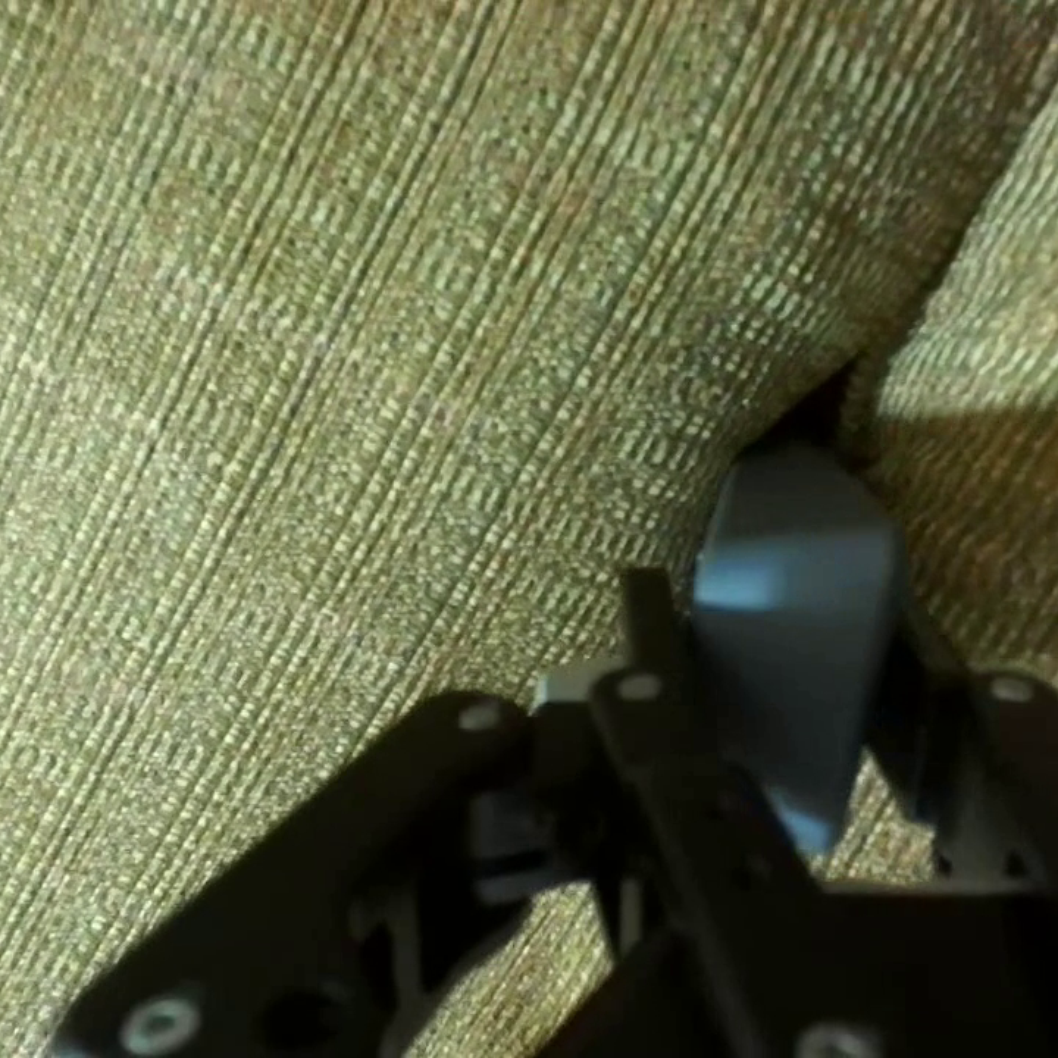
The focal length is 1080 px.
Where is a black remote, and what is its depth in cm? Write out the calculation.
Position in the image: (800, 572)
Edges: (690, 621), (881, 671)
Apparent size = sqrt((881 - 690)^2 + (671 - 621)^2) = 197 px
True size ≈ 2.6 cm
Distance from the camera = focal length * true size / apparent size = 1080 * 2.6 / 197 = 14.3 cm
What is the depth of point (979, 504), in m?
0.201
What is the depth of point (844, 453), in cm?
22.7
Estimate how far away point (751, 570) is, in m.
0.146
